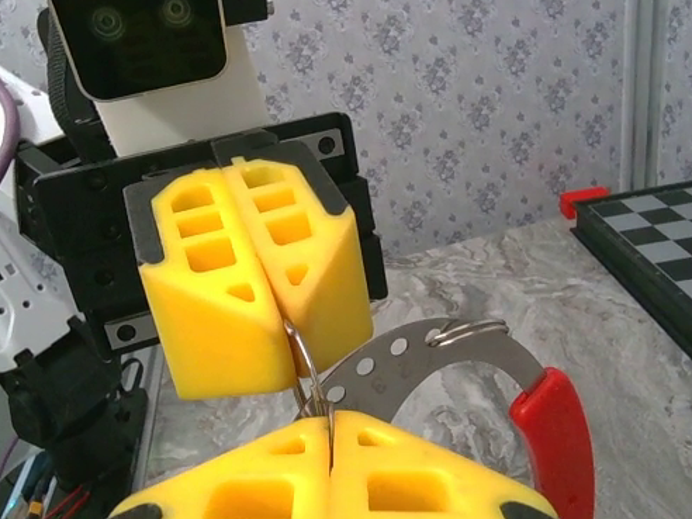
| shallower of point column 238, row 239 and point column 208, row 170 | Point column 238, row 239 |
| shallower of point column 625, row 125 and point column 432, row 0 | Point column 432, row 0 |
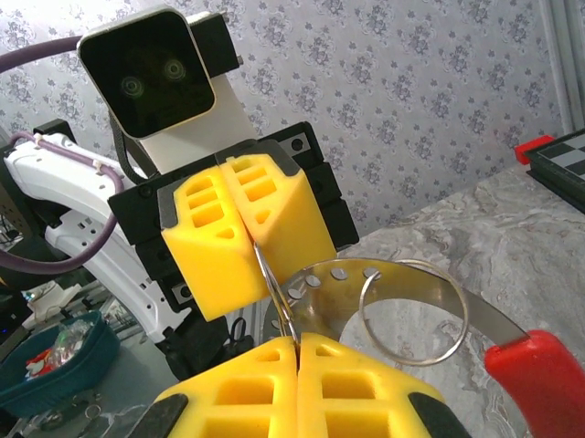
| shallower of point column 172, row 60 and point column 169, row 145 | Point column 172, row 60 |
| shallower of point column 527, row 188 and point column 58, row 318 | Point column 527, row 188 |
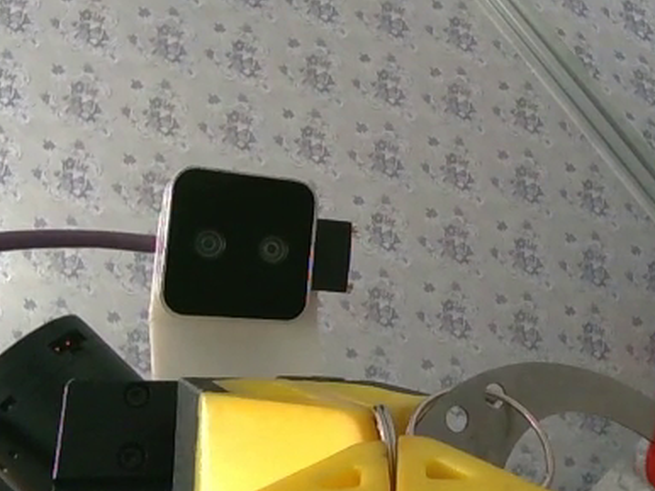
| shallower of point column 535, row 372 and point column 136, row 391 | Point column 535, row 372 |
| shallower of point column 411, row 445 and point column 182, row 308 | Point column 411, row 445 |
